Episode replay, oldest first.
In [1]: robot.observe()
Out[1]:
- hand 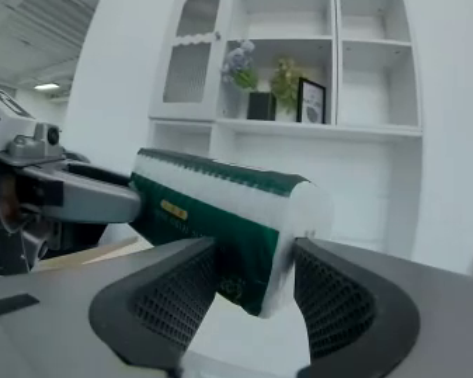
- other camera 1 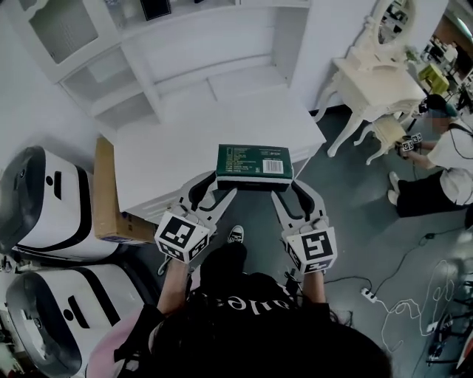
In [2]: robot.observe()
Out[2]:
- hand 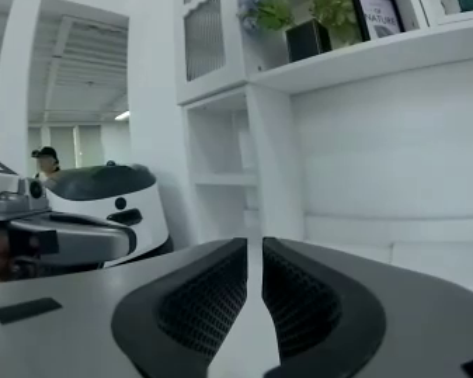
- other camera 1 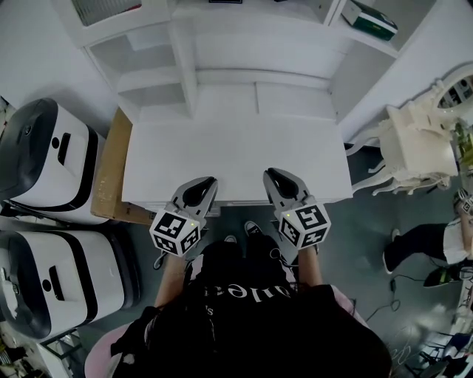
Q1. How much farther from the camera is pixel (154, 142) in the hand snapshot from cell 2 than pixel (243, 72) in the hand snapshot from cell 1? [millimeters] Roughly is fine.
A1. 671

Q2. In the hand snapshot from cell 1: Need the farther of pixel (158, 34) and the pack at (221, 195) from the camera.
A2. pixel (158, 34)

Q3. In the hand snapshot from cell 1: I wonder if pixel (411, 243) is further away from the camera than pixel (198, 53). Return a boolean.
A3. False

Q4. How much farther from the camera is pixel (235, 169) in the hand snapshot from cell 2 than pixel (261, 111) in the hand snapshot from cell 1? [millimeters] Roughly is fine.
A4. 133

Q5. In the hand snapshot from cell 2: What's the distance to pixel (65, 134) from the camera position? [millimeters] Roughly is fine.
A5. 4805

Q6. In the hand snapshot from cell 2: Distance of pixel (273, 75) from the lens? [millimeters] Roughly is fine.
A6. 431

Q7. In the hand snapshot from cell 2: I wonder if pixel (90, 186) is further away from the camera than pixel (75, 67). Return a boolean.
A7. False

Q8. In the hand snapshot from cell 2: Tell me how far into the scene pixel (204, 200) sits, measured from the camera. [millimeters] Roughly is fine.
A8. 747

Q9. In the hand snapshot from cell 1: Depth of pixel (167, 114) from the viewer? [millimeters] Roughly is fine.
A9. 751

